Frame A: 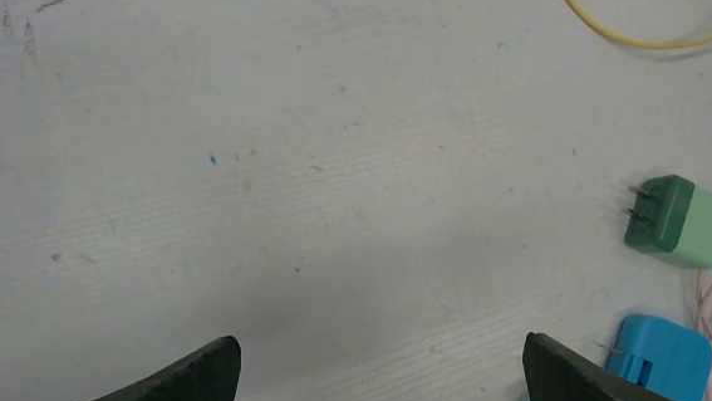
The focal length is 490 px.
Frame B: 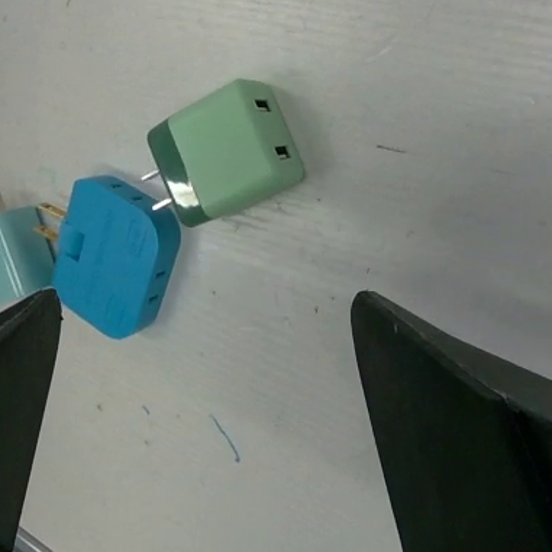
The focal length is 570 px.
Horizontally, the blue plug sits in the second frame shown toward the left.
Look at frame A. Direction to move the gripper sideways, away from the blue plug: left.
